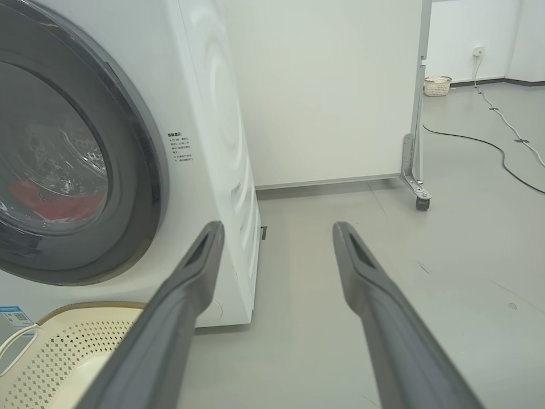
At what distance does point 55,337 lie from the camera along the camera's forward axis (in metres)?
0.528

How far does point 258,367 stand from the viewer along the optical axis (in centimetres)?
52.2

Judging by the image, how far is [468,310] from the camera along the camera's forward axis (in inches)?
22.48

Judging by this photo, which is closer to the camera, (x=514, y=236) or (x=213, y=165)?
(x=213, y=165)

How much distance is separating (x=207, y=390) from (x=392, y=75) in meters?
0.932

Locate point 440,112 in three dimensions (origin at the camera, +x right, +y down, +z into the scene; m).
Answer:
(1.067, -0.588, 1.785)

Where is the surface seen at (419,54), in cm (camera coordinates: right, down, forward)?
(43.0, -44.0, 81.5)

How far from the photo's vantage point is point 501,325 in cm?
53.2

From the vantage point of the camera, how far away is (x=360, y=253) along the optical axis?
0.096m

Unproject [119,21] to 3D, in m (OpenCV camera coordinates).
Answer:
(-0.181, -0.216, 0.318)

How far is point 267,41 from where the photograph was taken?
79.9 cm

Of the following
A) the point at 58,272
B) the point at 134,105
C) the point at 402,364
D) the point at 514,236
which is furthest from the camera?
the point at 514,236

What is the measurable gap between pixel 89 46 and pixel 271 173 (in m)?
0.738

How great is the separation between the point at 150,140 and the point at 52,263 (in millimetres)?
292

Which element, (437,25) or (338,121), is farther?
(437,25)

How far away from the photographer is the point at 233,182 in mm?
560

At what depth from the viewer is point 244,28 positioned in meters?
0.784

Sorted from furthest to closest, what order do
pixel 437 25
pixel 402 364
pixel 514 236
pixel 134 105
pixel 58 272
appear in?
pixel 437 25, pixel 514 236, pixel 58 272, pixel 134 105, pixel 402 364

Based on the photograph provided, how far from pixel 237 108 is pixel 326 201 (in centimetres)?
49.5

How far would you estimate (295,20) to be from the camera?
2.533 ft

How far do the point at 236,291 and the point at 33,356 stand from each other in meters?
0.390

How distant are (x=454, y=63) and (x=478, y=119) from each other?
101.0 cm

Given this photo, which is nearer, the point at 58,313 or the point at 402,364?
the point at 402,364
